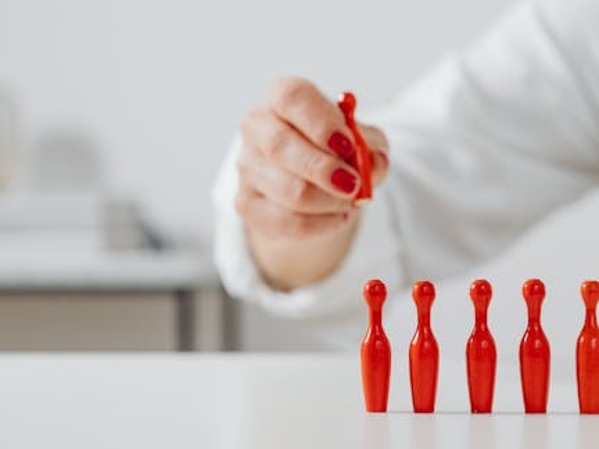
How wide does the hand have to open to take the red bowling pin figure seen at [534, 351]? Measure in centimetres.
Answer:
around 1.2 cm
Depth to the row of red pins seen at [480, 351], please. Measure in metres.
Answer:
around 0.877 m
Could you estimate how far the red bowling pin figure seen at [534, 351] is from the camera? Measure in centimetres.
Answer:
around 88.0 cm
